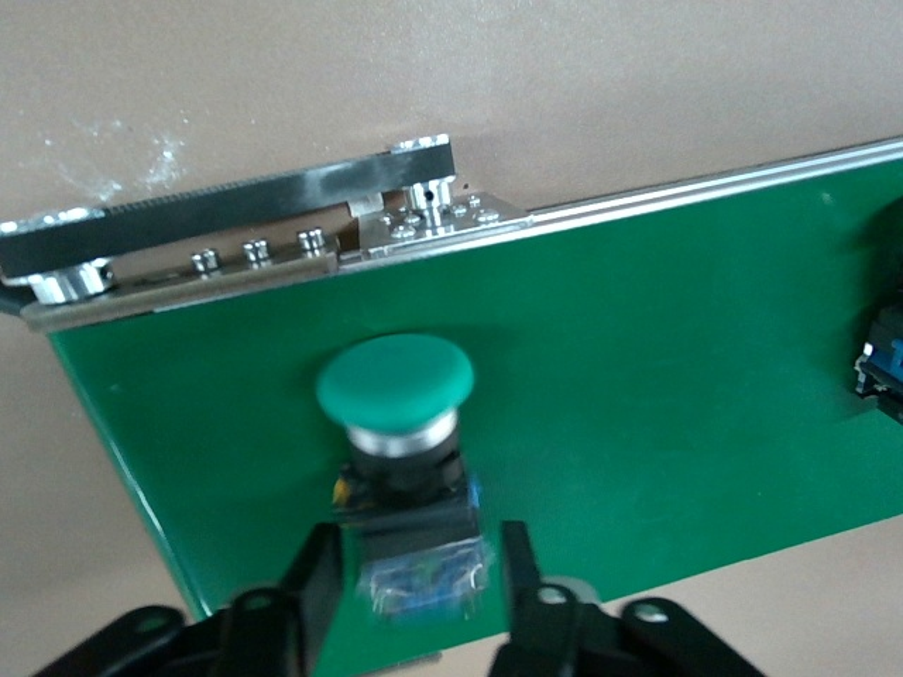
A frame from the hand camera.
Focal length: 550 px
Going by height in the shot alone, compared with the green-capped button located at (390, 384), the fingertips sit lower.
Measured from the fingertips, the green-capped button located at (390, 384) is 5 cm away.
